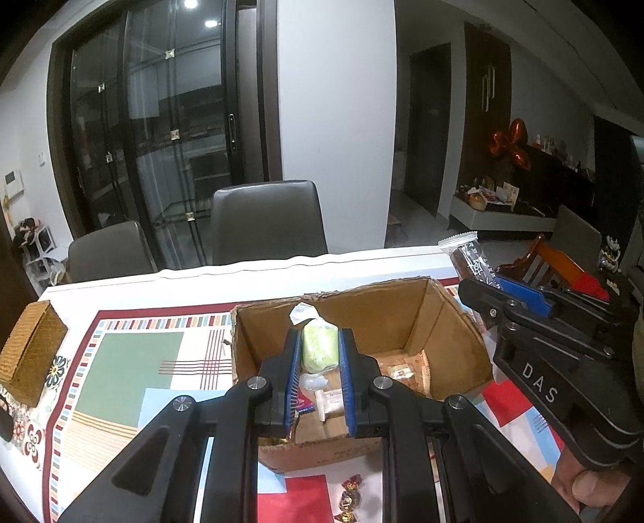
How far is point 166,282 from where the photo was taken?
20.52 inches

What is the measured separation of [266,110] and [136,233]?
2.634 ft

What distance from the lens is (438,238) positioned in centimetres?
218.3

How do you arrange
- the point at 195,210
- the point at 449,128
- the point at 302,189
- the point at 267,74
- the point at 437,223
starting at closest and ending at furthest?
the point at 302,189, the point at 267,74, the point at 195,210, the point at 449,128, the point at 437,223

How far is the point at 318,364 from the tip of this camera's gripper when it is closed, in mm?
20

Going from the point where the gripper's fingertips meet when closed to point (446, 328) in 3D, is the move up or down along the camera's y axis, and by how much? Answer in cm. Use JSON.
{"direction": "down", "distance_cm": 2.9}

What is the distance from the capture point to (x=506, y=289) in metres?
0.127

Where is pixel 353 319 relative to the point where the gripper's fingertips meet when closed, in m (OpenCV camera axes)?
(0.040, 0.019, 0.154)

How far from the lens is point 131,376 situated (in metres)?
0.306

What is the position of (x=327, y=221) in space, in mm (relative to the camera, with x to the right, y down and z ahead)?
(45, -290, 1347)

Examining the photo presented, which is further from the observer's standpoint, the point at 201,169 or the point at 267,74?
the point at 201,169

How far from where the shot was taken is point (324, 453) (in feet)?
0.534

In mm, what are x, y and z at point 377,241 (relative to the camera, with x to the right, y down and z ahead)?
(359, -195, 1474)

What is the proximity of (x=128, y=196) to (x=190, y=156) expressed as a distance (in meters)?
0.537

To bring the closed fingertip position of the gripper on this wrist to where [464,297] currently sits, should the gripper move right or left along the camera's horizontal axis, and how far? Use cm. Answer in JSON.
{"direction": "right", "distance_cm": 9.2}

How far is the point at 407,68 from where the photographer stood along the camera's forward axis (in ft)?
7.538

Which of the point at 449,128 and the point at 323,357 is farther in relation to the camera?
the point at 449,128

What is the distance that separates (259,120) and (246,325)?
45.56 inches

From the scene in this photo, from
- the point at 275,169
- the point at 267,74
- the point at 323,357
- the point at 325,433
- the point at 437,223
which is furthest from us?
the point at 437,223

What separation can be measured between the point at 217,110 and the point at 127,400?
128.8 cm

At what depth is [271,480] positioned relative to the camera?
208mm

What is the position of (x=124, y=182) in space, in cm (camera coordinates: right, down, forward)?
(-120.7, -56.8, 111.3)

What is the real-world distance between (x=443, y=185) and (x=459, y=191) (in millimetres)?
285

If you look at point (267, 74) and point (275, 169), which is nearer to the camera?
point (267, 74)

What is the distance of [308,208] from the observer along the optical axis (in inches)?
31.33

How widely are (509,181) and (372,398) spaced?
2900 mm

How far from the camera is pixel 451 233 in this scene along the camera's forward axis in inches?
89.02
